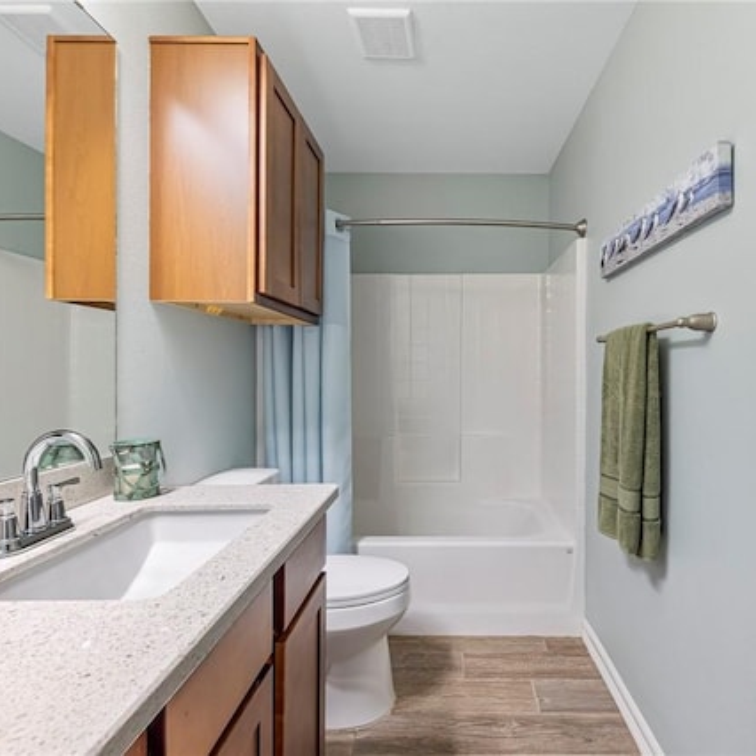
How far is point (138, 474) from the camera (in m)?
1.288
